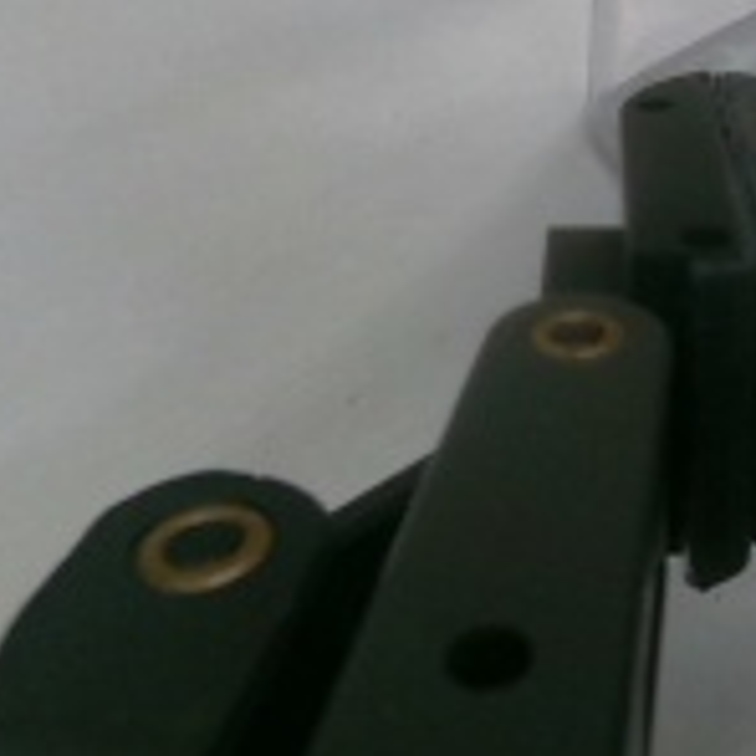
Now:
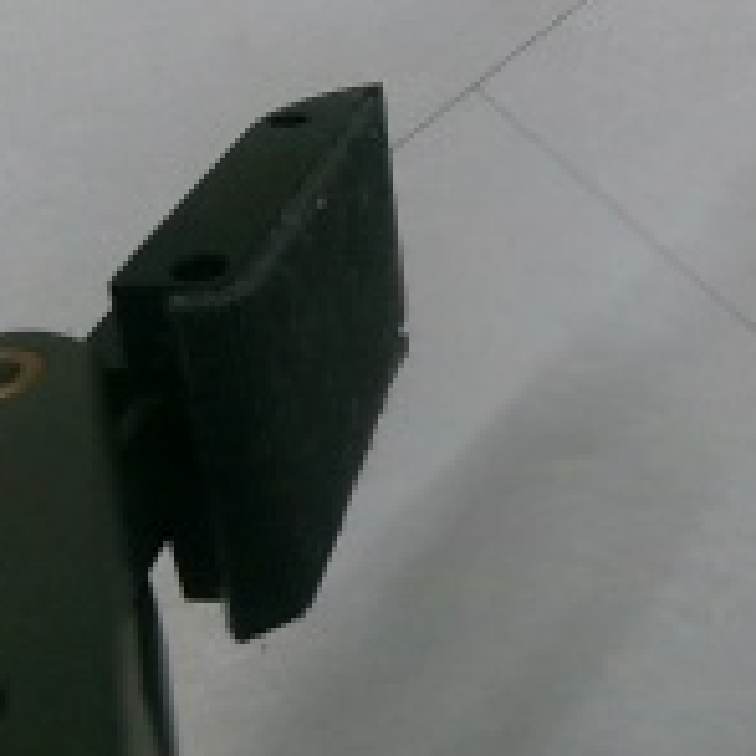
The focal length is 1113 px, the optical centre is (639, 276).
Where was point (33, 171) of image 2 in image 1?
hidden
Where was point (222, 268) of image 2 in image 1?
on the gripper
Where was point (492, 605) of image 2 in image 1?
out of view
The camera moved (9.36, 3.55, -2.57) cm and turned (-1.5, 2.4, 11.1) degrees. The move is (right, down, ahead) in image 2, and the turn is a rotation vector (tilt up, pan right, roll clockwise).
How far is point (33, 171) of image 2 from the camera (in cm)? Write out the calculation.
In image 1: hidden, so can't triangulate
Estimated depth: about 15.0 cm
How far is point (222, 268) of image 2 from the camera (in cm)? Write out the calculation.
In image 1: it moves with the camera, so can't triangulate
Estimated depth: about 8.0 cm
